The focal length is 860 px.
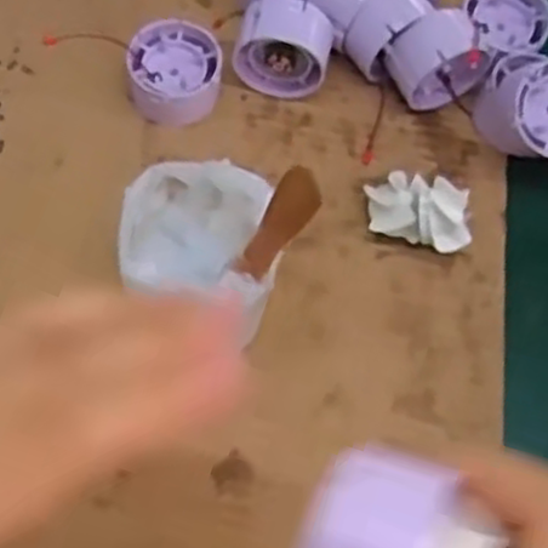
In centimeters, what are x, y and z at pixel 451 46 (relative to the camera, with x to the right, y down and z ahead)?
(8.5, -10.9, 41.2)

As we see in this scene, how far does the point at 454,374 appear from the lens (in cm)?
39.4

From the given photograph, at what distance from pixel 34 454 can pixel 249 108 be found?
0.28m

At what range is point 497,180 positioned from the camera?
0.44m

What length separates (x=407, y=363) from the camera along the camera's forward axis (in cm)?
39.4

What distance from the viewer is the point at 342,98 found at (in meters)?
0.44

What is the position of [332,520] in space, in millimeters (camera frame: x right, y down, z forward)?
(13, 57, 201)

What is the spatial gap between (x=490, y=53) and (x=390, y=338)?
0.16m

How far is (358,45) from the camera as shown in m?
0.43

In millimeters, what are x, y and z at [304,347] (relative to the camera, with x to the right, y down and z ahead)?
(14, 33, 389)

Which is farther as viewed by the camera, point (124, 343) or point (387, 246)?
point (387, 246)

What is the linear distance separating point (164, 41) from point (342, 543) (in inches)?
11.64

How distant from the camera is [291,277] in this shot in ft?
1.31

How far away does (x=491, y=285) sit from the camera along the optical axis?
0.41 m

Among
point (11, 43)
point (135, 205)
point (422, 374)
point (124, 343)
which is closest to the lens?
point (124, 343)

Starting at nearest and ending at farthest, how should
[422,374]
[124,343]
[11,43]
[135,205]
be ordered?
[124,343] → [135,205] → [422,374] → [11,43]

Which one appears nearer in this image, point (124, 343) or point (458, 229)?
point (124, 343)

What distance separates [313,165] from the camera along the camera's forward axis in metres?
0.43

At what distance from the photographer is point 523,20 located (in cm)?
45.2

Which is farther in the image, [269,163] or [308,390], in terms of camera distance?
[269,163]

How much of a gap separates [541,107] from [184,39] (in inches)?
6.95

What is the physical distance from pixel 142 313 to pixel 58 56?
0.26 meters
